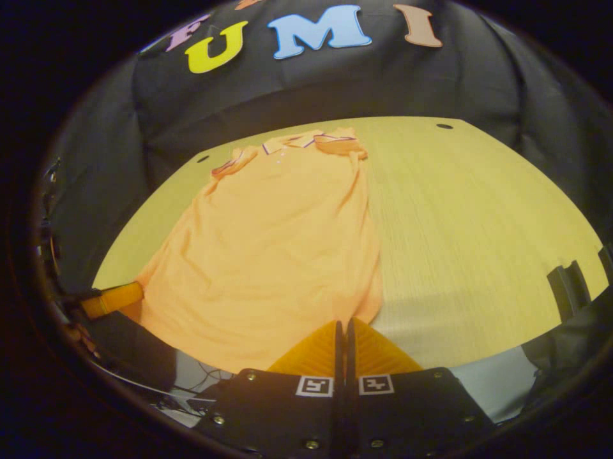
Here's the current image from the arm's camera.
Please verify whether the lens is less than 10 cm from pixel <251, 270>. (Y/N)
N
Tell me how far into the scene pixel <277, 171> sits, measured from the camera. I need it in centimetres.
39.4 cm
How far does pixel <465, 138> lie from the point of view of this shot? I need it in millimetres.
368 mm
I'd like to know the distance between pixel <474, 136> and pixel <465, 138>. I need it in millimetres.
48 mm
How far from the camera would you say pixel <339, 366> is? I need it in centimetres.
8.0 cm
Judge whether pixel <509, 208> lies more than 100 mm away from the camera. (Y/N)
Y
